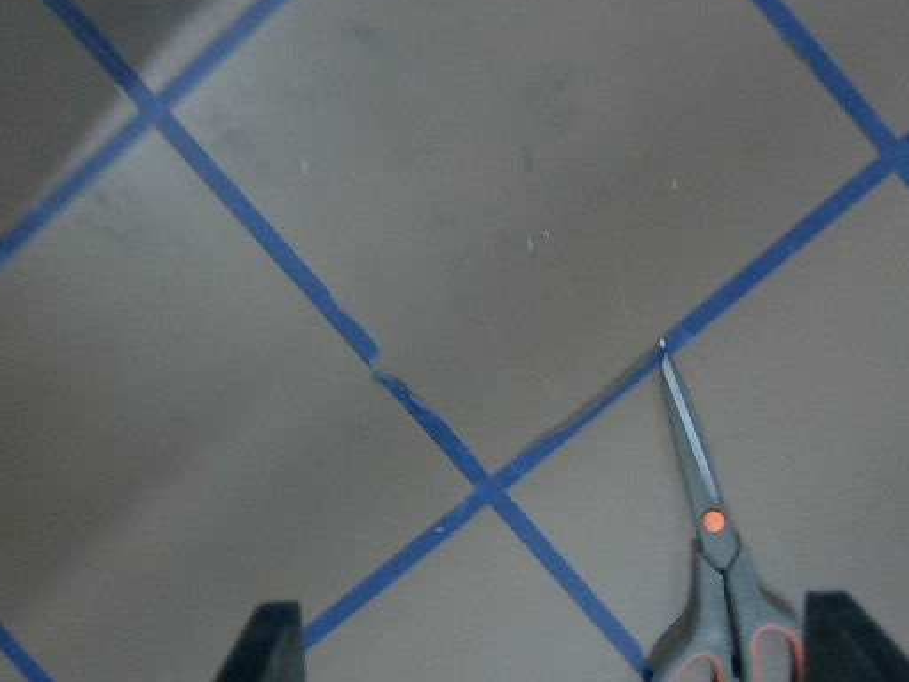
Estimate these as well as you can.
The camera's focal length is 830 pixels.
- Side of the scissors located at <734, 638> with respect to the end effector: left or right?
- The scissors located at <734, 638>? right.
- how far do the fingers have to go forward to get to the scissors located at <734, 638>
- Approx. 219 millimeters.
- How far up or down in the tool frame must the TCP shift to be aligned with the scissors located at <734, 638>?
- It's 117 millimeters down in the gripper's frame.
